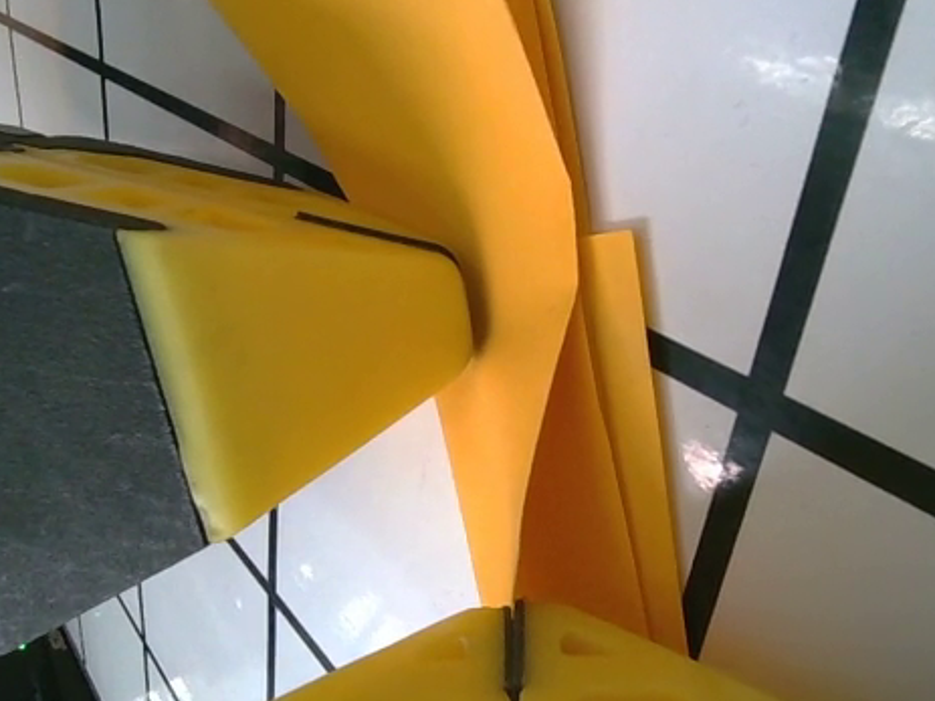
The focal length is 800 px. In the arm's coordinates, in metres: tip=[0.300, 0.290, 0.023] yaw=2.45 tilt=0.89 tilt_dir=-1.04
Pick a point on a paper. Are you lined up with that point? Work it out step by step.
Paper: at (459, 128)
Going straight down, the gripper lands at: (593, 613)
Gap right in the picture: about -0.015 m
Gap up in the picture: about 0.060 m
Picture right, in the arm's axes = (cos(yaw), sin(yaw)) = (cos(2.45), sin(2.45)) = (-0.770, 0.638)
Picture up, in the arm's axes = (-sin(yaw), cos(yaw)) = (-0.638, -0.770)
Move = gap right * picture right + gap up * picture up = -0.015 * (-0.770, 0.638) + 0.060 * (-0.638, -0.770) = (-0.027, -0.056) m
Goal = tip + move = (0.300, 0.290) + (-0.027, -0.056) = (0.273, 0.234) m
Length of the move = sqrt((-0.027)^2 + (-0.056)^2) = 0.062 m
Lined up (within 0.02 m)? 0.062 >= 0.02, so no
